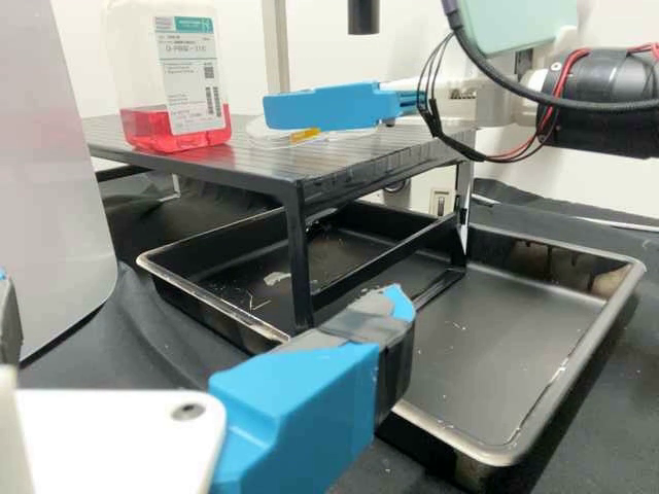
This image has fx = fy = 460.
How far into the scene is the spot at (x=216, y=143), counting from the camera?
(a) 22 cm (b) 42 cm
b
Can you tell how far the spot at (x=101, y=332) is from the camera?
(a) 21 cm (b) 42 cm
b
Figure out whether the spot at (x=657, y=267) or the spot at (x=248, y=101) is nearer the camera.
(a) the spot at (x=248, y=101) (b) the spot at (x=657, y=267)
b
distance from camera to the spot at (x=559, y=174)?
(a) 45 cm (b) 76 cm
b
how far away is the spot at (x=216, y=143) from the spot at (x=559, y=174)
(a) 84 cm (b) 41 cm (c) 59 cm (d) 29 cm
c
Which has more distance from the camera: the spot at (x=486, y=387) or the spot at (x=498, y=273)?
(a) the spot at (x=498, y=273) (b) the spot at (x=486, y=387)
a
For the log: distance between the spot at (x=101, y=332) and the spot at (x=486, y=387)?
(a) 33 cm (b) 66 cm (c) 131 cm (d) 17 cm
a
